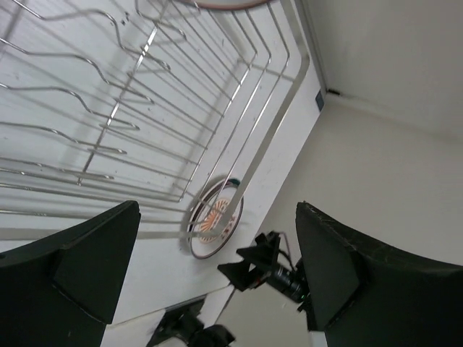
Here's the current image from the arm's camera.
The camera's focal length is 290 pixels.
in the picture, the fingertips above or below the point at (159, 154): below
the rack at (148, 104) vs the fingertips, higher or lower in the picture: higher
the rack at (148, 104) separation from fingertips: 10.3 inches
